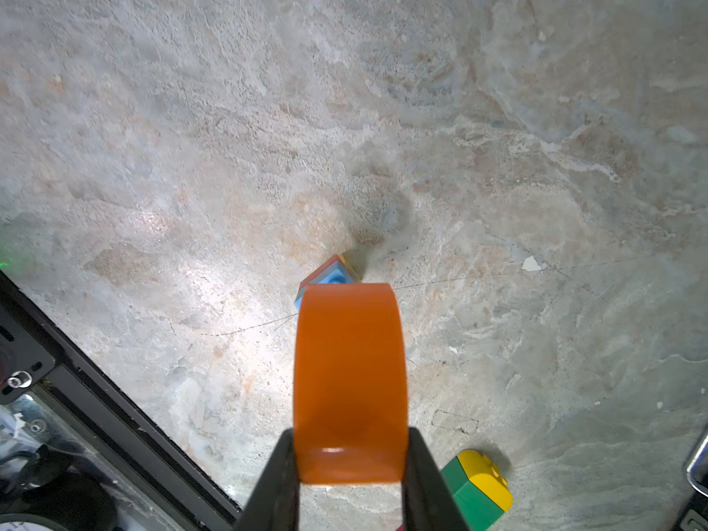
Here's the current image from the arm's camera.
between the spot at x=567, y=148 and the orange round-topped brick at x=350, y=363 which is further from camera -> the spot at x=567, y=148
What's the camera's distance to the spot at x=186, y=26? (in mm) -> roughly 236 mm
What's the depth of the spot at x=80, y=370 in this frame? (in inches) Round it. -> roughly 11 in
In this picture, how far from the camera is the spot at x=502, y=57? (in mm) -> roughly 266 mm
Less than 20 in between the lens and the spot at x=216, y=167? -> yes
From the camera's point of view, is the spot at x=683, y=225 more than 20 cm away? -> yes
